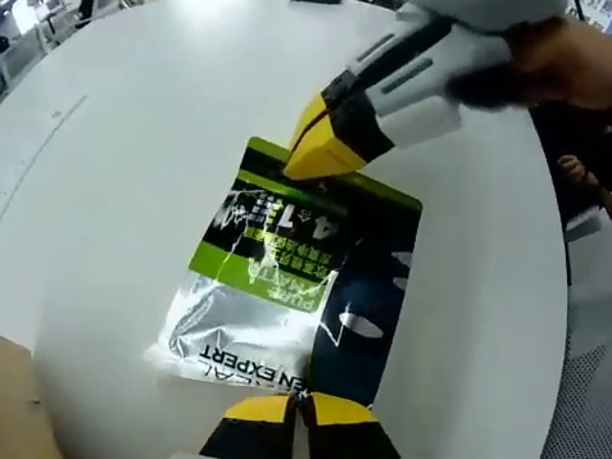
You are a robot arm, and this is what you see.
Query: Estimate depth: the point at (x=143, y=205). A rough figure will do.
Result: 158 mm.
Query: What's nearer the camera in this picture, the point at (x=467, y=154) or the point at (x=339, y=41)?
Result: The point at (x=467, y=154).
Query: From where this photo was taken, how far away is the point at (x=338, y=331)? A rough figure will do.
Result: 129 mm.
